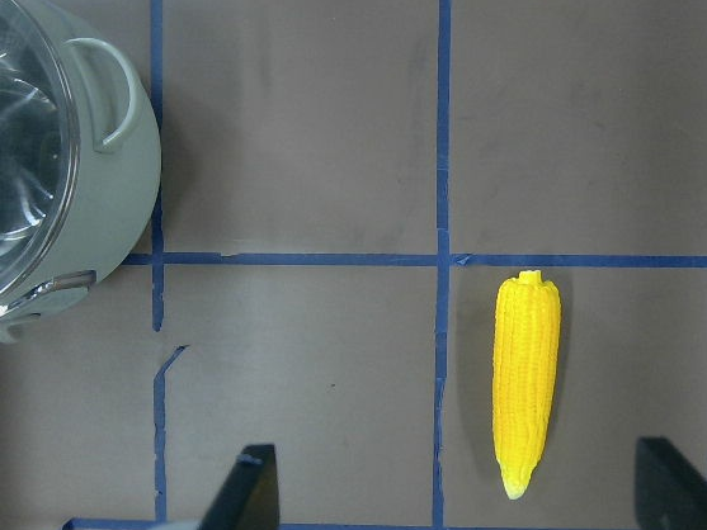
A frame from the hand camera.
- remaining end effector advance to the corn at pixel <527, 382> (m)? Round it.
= 0.29
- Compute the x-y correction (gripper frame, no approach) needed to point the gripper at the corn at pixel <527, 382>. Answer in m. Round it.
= right: 0.08; down: 0.08
